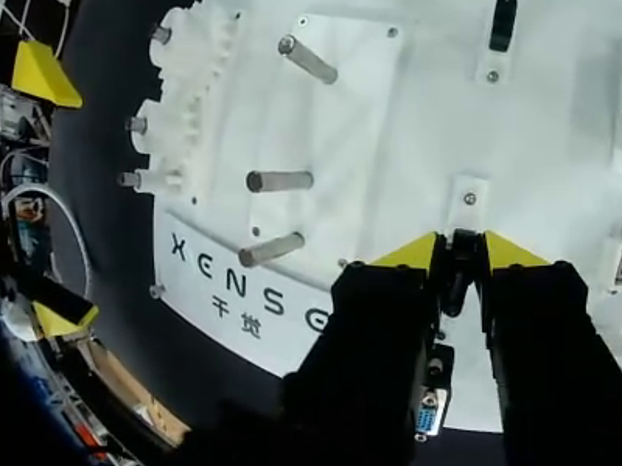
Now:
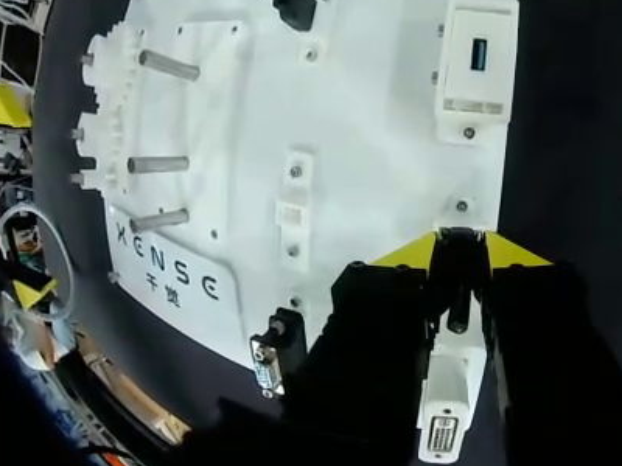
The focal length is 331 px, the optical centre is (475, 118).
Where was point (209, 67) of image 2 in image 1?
[351, 70]
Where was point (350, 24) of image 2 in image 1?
[529, 49]
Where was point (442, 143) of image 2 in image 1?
[615, 173]
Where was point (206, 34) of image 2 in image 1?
[345, 32]
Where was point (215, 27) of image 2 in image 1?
[359, 25]
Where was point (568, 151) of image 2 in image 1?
out of view
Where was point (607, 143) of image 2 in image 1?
out of view
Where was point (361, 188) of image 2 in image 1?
[537, 213]
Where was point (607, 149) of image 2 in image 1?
out of view
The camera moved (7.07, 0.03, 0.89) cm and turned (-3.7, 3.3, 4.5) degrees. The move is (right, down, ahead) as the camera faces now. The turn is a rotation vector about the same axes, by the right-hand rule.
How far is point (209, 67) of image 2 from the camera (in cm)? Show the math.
Same point in image 1: (351, 70)
Lens distortion: too large to triangulate
Estimated depth ≈ 13.2 cm
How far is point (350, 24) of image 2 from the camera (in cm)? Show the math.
Same point in image 1: (529, 49)
Lens distortion: too large to triangulate
Estimated depth ≈ 14.0 cm
